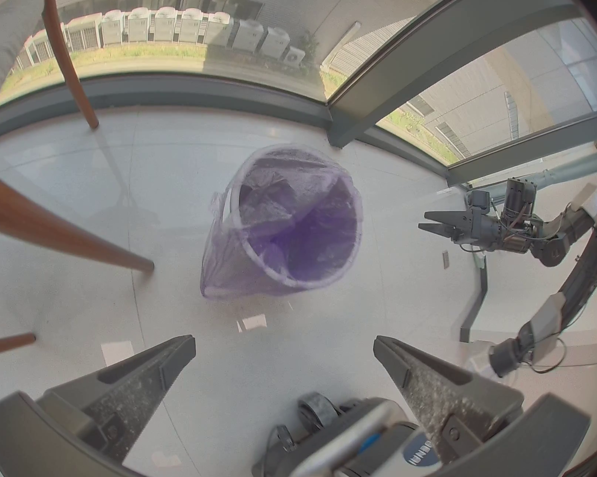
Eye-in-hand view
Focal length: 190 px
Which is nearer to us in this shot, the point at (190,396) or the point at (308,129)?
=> The point at (190,396)
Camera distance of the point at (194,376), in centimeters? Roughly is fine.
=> 34 centimetres
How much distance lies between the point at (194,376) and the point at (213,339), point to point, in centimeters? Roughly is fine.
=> 11 centimetres
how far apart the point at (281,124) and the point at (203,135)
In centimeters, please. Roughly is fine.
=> 27 centimetres
